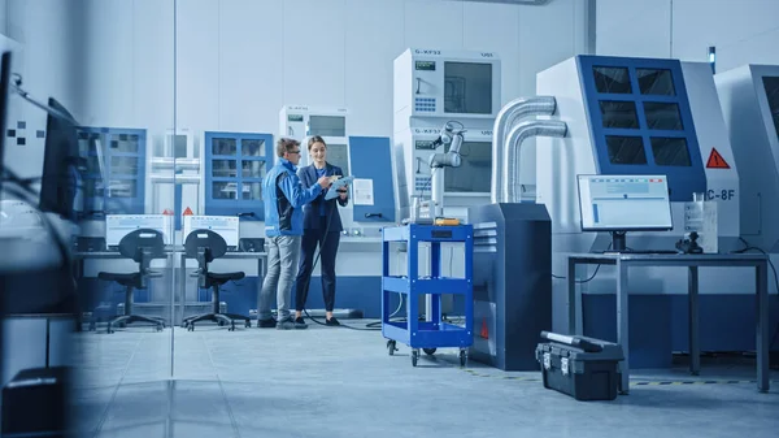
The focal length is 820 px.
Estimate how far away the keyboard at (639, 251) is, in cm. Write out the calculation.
Edges: (603, 251), (677, 252)
Physical size ≈ 36.2 cm
Size in the image = sqrt((677 - 603)^2 + (252 - 251)^2) = 74 px
Distance from the camera = focal length * physical size / size in the image = 820 * 36.2 / 74 = 401.1 cm
